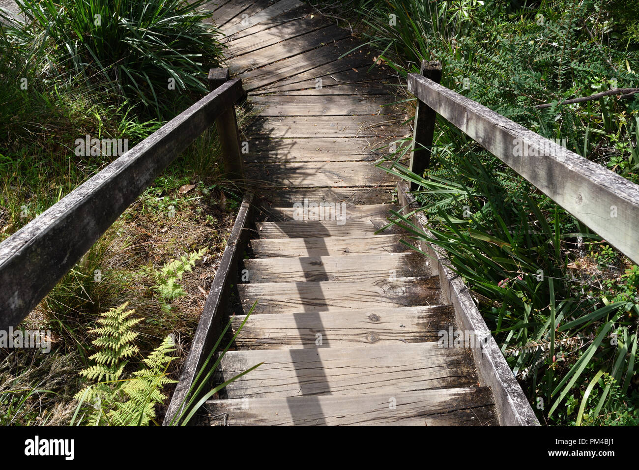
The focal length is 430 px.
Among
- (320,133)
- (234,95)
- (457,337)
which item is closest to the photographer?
(457,337)

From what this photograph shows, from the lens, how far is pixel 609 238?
4.17 feet

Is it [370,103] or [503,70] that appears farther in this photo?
[370,103]

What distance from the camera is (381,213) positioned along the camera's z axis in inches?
156

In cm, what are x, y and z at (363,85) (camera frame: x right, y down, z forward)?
(59, -197, 574)

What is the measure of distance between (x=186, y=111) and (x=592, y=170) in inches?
88.9

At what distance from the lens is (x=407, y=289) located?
289 cm

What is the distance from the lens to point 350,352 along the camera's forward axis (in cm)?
233

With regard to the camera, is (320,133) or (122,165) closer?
(122,165)

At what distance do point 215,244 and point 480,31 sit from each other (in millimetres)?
3094

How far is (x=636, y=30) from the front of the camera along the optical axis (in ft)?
9.59

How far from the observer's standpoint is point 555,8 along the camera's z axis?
372 centimetres

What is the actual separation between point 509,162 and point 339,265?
1.50 meters

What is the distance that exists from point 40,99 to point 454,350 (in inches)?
150

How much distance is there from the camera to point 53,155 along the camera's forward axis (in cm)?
347

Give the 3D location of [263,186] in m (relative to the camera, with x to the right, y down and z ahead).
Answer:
(-0.56, -0.49, 4.36)

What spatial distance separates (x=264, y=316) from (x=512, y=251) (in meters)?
1.48

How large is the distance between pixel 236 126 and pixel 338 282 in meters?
1.75

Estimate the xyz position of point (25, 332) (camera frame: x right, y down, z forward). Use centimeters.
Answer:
(-156, 51, 230)

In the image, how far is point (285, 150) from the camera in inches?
189

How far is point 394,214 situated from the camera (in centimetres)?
299

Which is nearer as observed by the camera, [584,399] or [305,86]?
[584,399]

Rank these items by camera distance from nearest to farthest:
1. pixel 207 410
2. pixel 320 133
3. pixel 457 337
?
pixel 207 410
pixel 457 337
pixel 320 133
